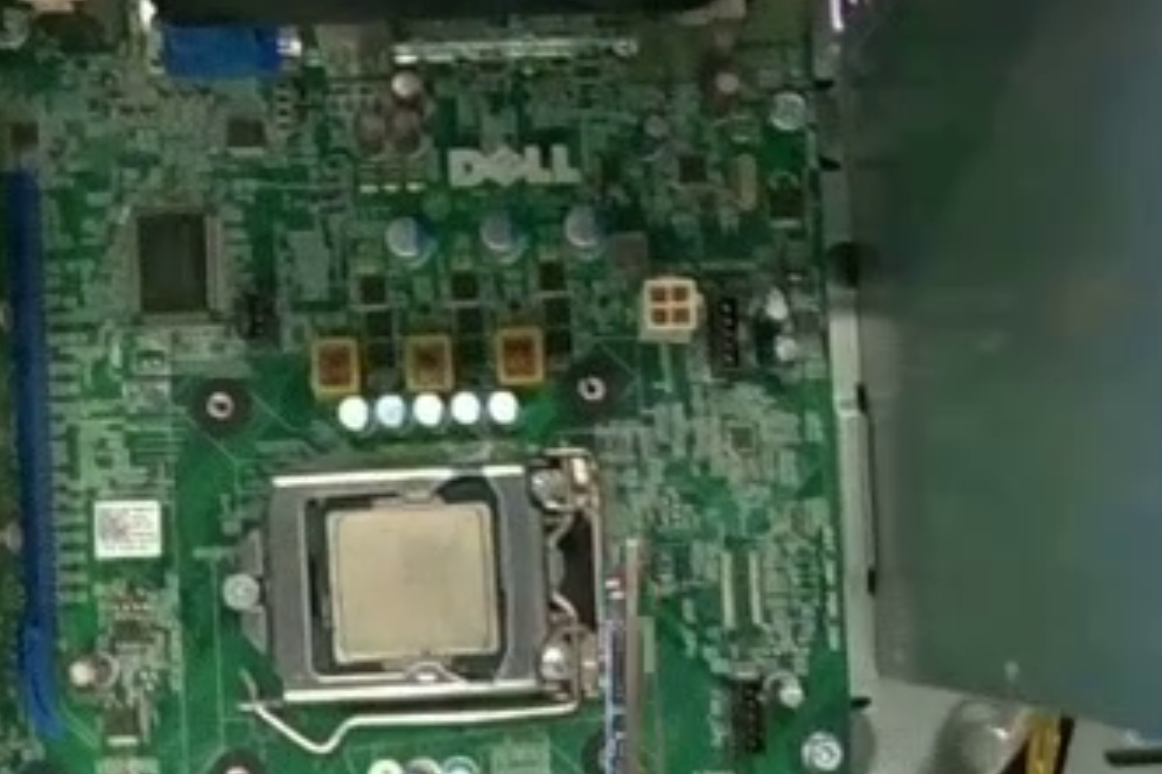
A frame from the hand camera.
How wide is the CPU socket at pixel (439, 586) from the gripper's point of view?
Somewhere near 1.9 in.
